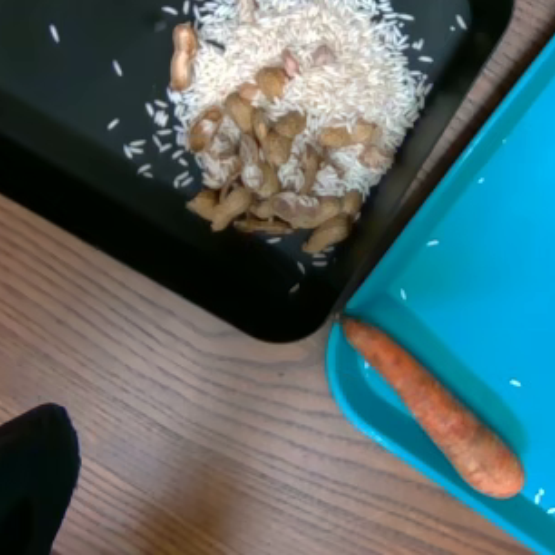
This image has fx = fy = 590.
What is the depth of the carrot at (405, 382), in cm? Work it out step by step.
Real size ≈ 12.0 cm
Edges: (342, 319), (515, 492)
Apparent size = √((515 − 342)² + (492 − 319)²) = 245 px
Depth = focal length × real size ÷ apparent size = 590 × 12.0 ÷ 245 = 28.9 cm
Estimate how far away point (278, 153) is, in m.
0.26
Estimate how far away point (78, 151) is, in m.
0.28
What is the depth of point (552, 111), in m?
0.27
